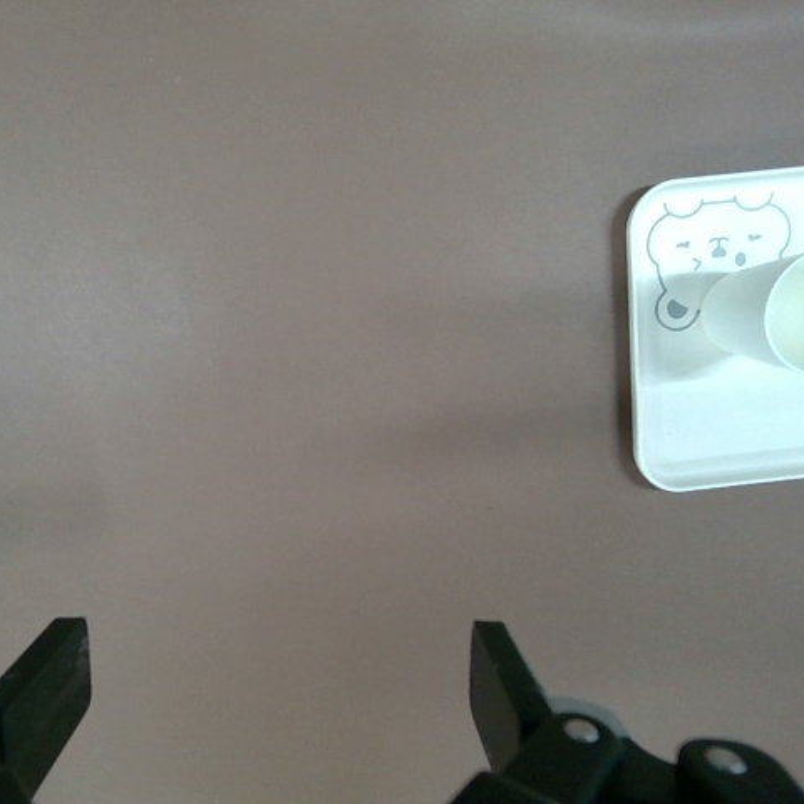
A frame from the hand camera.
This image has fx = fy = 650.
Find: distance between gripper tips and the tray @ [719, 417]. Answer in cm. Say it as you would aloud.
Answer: Forty-three centimetres
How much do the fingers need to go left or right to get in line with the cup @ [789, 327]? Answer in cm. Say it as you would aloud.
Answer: Right thirty-three centimetres
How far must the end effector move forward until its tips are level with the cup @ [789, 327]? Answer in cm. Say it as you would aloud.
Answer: Twenty-eight centimetres
